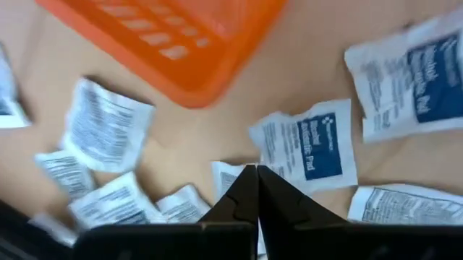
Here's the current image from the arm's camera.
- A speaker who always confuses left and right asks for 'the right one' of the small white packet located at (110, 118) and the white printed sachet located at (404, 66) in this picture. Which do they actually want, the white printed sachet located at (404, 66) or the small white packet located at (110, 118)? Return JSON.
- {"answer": "the small white packet"}
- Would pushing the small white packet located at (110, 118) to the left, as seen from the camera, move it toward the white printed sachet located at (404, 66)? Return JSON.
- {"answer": "no"}
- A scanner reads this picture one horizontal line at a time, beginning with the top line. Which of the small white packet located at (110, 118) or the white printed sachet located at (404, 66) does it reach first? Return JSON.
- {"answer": "the white printed sachet"}
